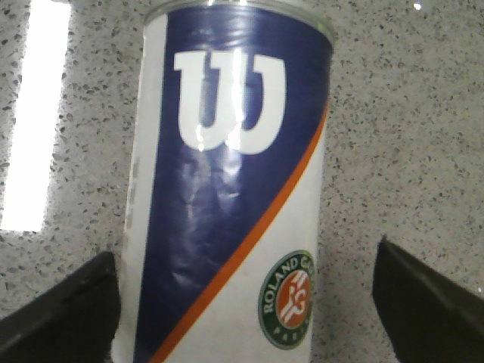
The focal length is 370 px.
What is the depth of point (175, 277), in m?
0.091
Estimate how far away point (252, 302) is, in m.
0.092
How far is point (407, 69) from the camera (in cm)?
21.8
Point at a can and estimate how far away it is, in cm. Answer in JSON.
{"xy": [217, 271], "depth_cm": 9.0}
